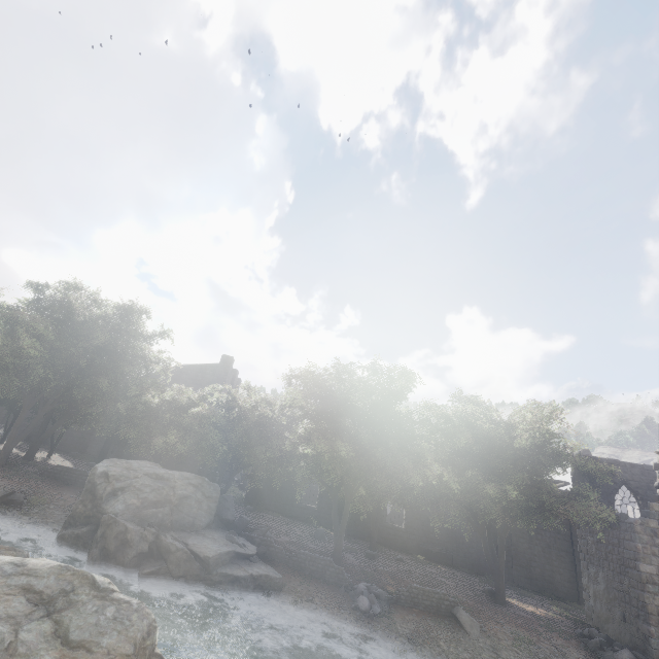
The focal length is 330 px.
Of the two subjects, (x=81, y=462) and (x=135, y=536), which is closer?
(x=135, y=536)

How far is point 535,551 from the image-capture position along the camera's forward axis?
2812 centimetres

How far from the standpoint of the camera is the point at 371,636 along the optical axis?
1341cm

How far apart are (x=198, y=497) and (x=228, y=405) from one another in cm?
643

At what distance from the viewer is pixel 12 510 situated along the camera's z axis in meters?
15.1

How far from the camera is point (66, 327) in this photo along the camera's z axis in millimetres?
21516

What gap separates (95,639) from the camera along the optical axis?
627 cm

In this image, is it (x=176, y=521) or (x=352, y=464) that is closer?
(x=176, y=521)

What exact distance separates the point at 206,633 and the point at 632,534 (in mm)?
20718

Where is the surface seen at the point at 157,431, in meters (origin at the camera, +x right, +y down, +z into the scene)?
(-11.29, 6.71, 21.58)

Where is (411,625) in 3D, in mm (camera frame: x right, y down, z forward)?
(3633, 13140, 14625)

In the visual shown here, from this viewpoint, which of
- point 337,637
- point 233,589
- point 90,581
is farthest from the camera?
point 233,589

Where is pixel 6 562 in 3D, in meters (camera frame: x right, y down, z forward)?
(-6.88, 4.97, 7.02)

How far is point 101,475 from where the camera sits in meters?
14.6

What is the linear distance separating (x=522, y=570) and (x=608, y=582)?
10.9 m

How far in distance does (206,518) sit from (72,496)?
25.2 ft

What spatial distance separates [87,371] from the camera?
69.8ft

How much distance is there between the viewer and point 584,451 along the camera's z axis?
2239 centimetres

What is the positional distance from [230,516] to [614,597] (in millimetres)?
21418

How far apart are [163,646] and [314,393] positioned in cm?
1158

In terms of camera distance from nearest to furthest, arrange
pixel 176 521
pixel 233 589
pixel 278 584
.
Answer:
pixel 233 589 → pixel 278 584 → pixel 176 521

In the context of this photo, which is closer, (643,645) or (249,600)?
(249,600)

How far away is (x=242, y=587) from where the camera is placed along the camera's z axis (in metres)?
14.0
